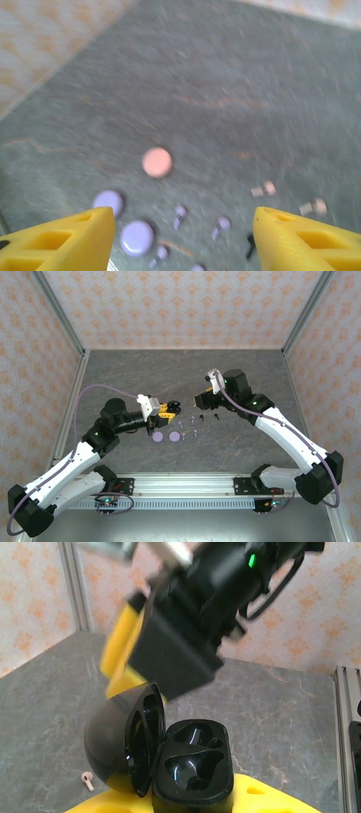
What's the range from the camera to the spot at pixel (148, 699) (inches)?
Around 3.6in
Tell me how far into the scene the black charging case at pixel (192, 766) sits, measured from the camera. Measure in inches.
Around 3.3in
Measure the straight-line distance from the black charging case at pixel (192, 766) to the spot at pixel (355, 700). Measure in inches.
Around 24.4in
